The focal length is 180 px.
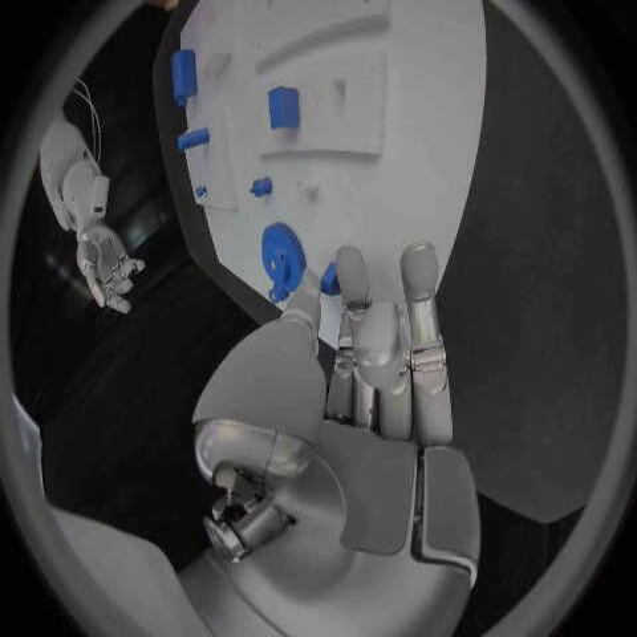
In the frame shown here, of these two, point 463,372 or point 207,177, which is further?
point 207,177

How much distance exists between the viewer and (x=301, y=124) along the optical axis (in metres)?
0.096

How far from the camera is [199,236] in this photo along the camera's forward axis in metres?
0.399

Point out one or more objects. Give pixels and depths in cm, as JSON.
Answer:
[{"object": "board", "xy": [398, 174], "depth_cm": 8.9}]

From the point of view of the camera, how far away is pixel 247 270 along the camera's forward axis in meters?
0.280

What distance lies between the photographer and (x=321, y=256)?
0.533 ft

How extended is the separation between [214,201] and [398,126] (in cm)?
25.2

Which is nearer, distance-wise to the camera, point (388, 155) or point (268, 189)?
point (388, 155)

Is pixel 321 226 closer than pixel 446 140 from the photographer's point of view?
No

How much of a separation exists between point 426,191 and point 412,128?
0.100 ft

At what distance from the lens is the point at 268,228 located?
17.2 centimetres

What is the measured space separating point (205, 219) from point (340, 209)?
34.1 centimetres

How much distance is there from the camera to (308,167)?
4.80 inches

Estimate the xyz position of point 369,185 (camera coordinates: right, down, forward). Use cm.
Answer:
(3.1, -7.0, 10.4)

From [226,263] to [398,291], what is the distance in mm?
333

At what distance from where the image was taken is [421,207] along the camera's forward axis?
0.300ft

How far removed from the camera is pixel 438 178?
77 mm

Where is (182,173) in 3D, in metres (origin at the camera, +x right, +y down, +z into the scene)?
(-0.323, -0.272, 0.294)
